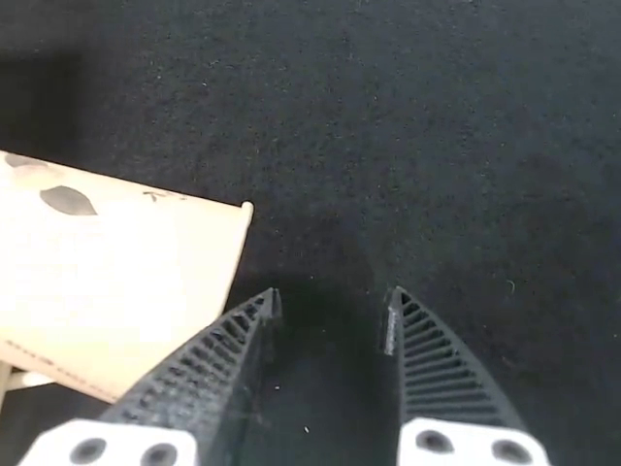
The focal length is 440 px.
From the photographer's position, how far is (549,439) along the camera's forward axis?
152mm

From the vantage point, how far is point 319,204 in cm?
18.8

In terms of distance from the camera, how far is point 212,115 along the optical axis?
210 mm

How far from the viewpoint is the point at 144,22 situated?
0.772 feet

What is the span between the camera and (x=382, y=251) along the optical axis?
17.8 centimetres

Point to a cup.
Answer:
[108,292]

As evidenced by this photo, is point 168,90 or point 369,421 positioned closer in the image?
point 369,421

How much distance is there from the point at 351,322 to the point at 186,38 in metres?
0.167

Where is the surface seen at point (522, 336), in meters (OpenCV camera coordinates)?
(0.080, 0.040, 0.164)

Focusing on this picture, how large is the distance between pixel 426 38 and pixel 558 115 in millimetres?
71

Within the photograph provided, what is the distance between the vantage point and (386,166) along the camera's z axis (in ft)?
0.633

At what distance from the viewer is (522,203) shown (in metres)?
0.182

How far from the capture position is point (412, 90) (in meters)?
0.207

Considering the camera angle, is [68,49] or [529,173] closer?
[529,173]

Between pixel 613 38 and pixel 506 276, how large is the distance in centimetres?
13.7

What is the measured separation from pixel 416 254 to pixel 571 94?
0.107 meters

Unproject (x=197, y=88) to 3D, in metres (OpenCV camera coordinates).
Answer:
(-0.053, -0.068, 0.216)
